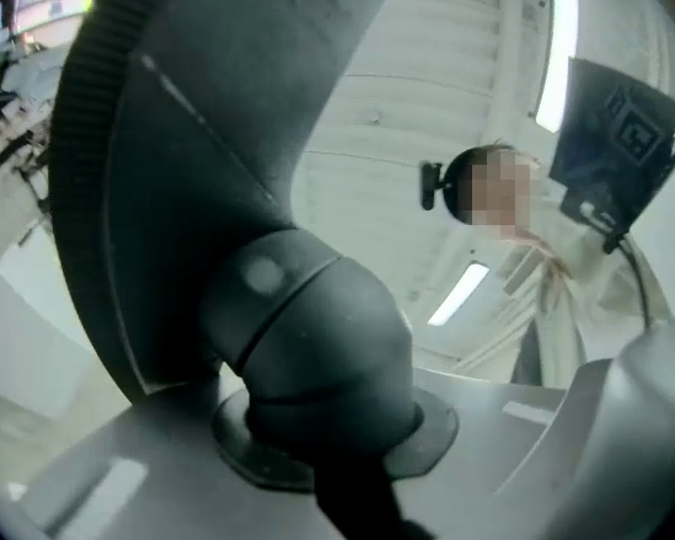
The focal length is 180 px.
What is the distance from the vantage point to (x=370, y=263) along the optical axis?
92.13 inches

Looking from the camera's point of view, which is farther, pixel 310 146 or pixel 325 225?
pixel 325 225

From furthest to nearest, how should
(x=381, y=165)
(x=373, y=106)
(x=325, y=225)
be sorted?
(x=325, y=225)
(x=381, y=165)
(x=373, y=106)

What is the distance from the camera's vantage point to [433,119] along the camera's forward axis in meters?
1.080

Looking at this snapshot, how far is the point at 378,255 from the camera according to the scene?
218.9 cm

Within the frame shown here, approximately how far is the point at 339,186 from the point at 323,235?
2.365ft

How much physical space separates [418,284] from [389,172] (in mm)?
1367

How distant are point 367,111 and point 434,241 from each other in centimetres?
135.0

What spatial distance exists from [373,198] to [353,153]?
473 mm

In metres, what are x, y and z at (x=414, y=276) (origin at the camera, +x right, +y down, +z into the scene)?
(0.930, 0.075, 2.149)

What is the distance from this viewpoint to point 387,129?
126.7cm

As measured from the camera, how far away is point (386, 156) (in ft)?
4.673

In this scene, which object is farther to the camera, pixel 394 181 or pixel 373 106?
pixel 394 181

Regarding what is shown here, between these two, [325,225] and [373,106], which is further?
[325,225]

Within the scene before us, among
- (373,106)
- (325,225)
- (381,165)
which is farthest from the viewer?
(325,225)

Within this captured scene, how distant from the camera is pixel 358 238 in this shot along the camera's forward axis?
2.148m

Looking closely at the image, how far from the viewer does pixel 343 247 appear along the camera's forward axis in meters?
2.353

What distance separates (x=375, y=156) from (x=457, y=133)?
0.697 metres

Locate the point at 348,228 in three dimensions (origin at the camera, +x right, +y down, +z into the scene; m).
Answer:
(0.130, -0.486, 2.116)

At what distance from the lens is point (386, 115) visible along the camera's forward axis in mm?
1190

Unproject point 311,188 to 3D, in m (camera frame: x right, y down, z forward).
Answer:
(-0.282, -0.908, 1.949)

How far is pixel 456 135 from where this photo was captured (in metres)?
1.083

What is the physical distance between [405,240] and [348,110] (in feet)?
4.452
